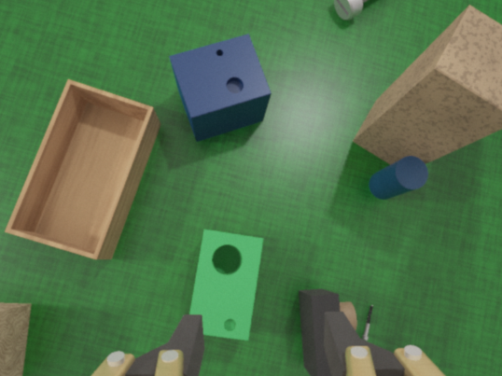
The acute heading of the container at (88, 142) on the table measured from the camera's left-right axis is 73°.
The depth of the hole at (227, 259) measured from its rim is 4 centimetres.
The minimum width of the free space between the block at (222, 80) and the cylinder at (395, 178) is 13 centimetres.
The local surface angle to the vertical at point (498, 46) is 90°.
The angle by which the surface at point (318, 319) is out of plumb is 89°.
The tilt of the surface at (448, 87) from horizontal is 90°.
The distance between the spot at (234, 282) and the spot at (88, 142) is 20 centimetres.
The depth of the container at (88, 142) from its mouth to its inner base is 4 centimetres.
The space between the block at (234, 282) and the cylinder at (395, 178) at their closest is 13 centimetres.
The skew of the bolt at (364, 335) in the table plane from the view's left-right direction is 75°.
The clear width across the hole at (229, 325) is 1 centimetre.
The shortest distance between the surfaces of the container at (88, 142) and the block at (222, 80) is 3 centimetres.
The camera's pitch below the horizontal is 79°.
